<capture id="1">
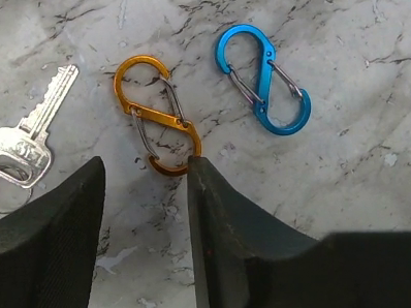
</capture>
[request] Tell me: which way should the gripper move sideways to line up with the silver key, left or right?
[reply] left
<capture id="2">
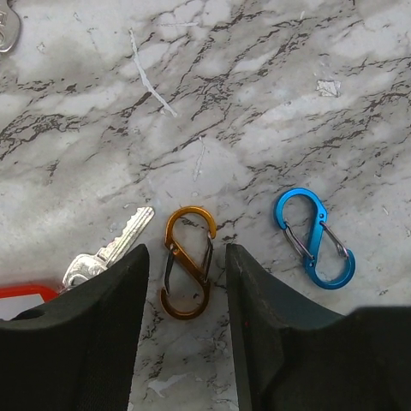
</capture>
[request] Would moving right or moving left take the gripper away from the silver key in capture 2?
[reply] right
